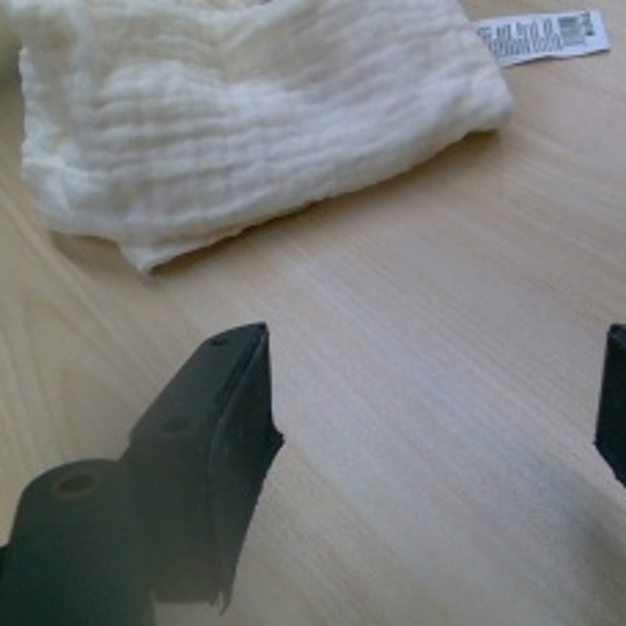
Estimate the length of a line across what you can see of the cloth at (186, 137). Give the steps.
Physical size ≈ 15.2 cm
Endpoints: (26, 137), (459, 137)
Size in pixels = 459 - 26 = 433 px
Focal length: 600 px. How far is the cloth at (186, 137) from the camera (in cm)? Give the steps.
Distance = focal length * physical size / size in pixels = 600 * 15.2 / 433 = 21.1 cm
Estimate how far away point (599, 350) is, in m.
0.146
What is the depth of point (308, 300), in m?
0.174
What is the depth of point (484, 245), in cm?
17.2
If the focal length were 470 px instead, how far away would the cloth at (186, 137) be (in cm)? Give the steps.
Distance = focal length * physical size / size in pixels = 470 * 15.2 / 433 = 16.5 cm
